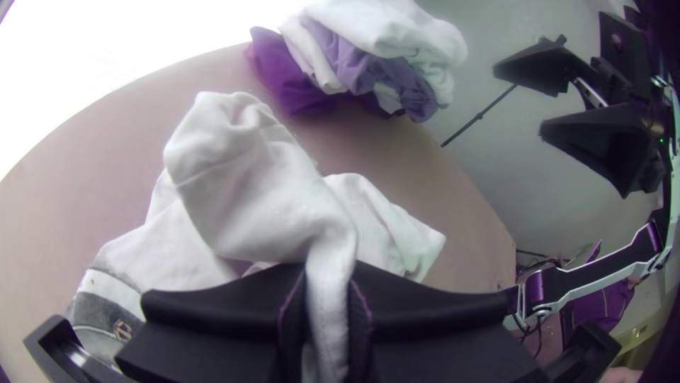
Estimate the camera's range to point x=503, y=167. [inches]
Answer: approximately 38.8 inches
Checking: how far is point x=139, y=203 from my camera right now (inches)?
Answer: approximately 6.7 inches
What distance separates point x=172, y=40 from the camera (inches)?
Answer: approximately 10.9 inches
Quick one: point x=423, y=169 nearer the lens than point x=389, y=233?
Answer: no
